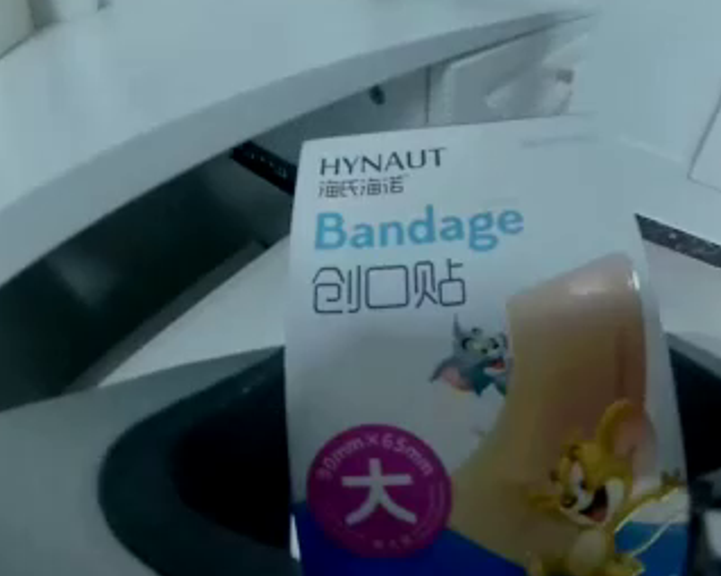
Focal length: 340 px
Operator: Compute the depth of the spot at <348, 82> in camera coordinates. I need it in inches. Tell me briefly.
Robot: The camera is separated from the spot at <348, 82> by 5.0 in.
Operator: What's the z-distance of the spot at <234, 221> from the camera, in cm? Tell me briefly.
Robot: In camera coordinates, the spot at <234, 221> has a depth of 57.5 cm.
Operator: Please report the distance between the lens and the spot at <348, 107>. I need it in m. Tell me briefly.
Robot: The range from the camera to the spot at <348, 107> is 0.245 m.
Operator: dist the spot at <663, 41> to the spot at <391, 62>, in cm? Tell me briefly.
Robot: From the spot at <663, 41> to the spot at <391, 62> it is 100.5 cm.
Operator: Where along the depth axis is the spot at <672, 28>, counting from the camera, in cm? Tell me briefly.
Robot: In camera coordinates, the spot at <672, 28> has a depth of 46.0 cm.
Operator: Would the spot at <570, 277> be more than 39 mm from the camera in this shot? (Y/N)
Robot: Y.
